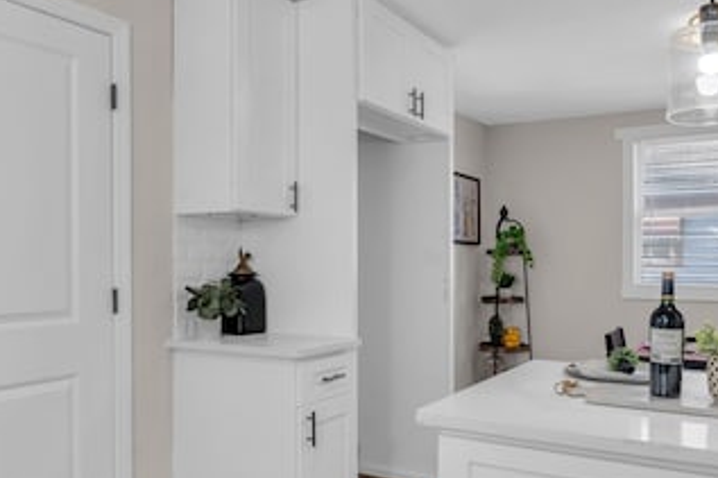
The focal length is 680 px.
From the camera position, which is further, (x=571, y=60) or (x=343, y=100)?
(x=571, y=60)

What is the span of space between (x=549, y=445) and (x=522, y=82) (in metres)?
3.50

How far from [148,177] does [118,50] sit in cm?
49

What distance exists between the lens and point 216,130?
109 inches

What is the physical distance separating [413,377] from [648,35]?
7.43 feet

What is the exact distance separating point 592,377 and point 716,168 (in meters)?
3.76

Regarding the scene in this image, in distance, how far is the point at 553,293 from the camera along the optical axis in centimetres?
544

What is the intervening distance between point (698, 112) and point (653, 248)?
130 inches

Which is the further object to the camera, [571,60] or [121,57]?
[571,60]

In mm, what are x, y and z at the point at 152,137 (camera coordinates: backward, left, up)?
(-2801, 815, 404)

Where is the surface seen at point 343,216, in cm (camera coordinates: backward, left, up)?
(-296, 6, 10)

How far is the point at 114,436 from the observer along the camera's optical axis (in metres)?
2.61

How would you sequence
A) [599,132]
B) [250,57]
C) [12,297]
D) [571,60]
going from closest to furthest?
[12,297] < [250,57] < [571,60] < [599,132]

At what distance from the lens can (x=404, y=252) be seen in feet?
12.9

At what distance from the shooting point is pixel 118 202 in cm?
265

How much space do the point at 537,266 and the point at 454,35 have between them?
252 centimetres

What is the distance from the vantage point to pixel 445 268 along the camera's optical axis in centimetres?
376

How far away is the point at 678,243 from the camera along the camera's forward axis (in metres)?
4.99

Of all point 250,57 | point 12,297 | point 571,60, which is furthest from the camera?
point 571,60

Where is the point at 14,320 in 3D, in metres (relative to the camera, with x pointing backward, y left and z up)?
(-2.30, 1.12, -0.27)

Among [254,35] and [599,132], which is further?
[599,132]

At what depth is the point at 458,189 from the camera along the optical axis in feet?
17.3

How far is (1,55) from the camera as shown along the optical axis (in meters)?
2.29
